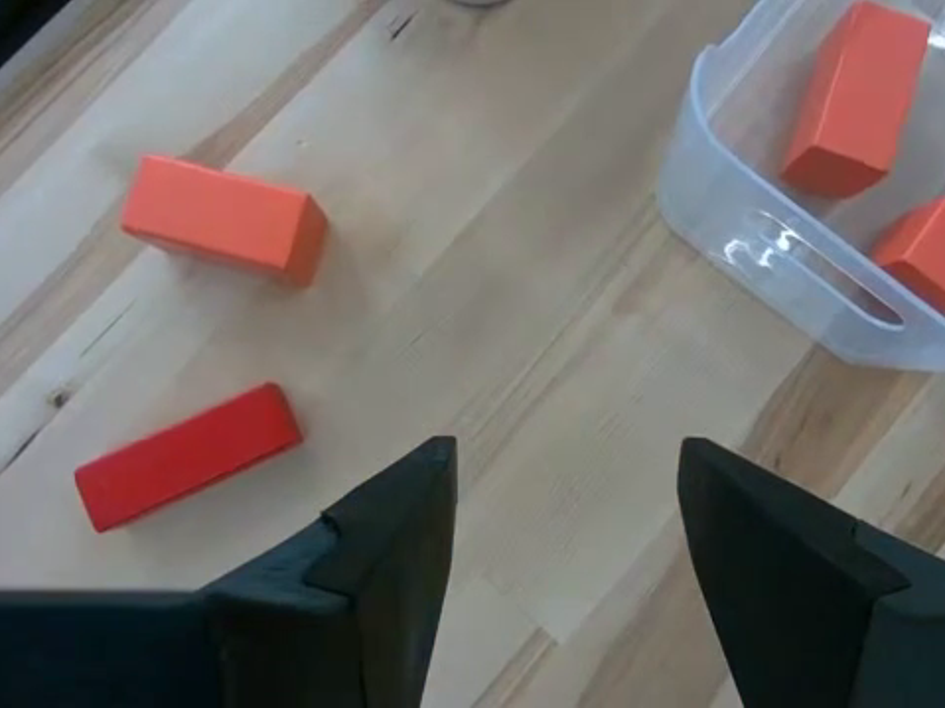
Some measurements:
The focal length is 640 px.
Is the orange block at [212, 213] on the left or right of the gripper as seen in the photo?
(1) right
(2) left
(2)
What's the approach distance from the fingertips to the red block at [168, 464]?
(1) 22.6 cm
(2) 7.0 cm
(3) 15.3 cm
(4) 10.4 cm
(4)
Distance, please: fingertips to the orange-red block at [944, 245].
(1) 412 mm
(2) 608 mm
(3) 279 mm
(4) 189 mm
(4)
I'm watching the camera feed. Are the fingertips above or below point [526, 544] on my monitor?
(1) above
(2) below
(1)
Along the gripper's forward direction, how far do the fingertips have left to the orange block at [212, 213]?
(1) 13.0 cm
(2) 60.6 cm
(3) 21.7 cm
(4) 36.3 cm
(1)
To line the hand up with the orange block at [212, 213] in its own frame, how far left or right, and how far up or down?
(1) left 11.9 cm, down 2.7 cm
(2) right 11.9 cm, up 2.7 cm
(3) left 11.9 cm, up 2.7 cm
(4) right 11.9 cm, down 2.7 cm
(3)
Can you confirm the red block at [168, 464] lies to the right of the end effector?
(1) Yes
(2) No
(2)
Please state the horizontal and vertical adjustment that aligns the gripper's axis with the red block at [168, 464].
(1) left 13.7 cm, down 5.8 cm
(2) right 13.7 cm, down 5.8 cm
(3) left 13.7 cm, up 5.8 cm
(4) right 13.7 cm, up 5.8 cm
(1)
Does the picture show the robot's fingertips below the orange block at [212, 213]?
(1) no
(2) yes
(2)
